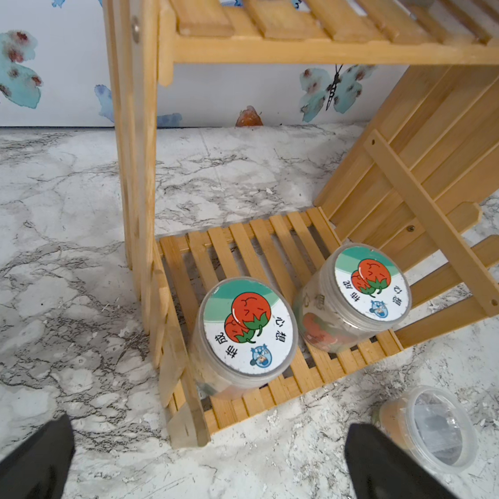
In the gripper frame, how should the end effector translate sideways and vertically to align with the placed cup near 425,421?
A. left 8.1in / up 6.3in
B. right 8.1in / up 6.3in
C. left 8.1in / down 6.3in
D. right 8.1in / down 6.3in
D. right 8.1in / down 6.3in
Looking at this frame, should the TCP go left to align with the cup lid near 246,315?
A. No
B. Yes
A. No
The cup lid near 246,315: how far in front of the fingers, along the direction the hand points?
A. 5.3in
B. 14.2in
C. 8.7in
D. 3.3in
A. 5.3in
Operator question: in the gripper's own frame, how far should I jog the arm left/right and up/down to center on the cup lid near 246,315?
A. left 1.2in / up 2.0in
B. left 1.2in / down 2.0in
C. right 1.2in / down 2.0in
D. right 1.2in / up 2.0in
C. right 1.2in / down 2.0in
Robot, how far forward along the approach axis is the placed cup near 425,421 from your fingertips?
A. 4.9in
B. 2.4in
A. 4.9in
